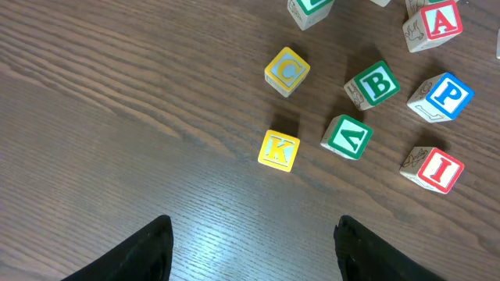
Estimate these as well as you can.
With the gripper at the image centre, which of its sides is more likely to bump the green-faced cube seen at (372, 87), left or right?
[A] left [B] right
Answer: B
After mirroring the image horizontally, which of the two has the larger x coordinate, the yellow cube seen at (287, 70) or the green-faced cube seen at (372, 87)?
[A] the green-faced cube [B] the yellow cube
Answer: B
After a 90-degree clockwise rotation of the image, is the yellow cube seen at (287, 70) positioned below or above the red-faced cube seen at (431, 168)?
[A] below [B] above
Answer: B
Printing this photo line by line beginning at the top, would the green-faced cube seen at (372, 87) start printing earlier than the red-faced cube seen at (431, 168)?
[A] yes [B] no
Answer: A
